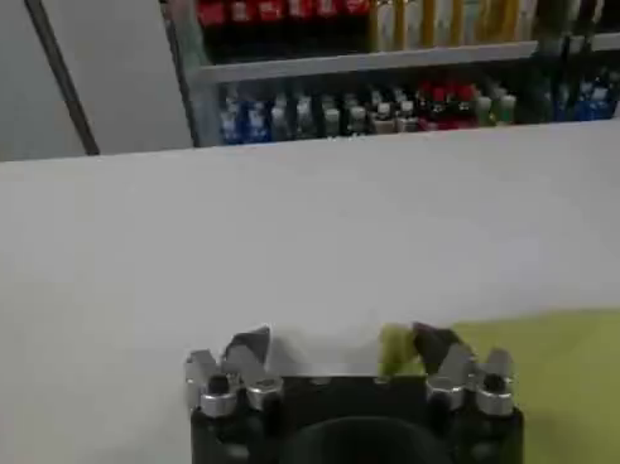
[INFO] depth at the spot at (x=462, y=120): 1.147 meters.
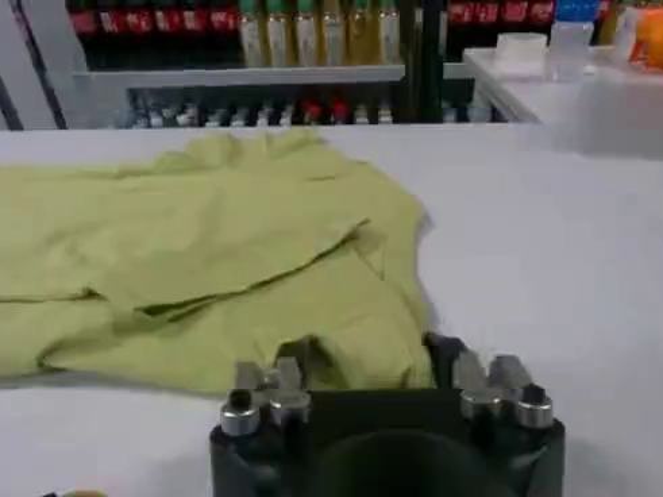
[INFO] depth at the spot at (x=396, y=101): 1.295 meters.
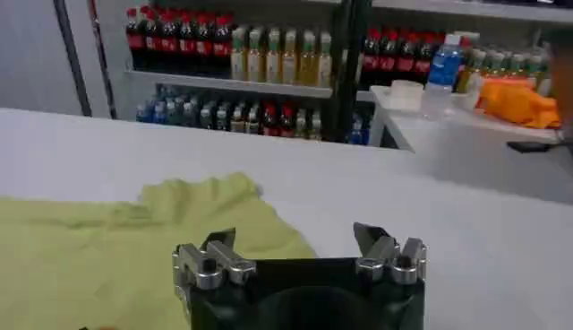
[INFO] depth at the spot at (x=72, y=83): 1.873 meters.
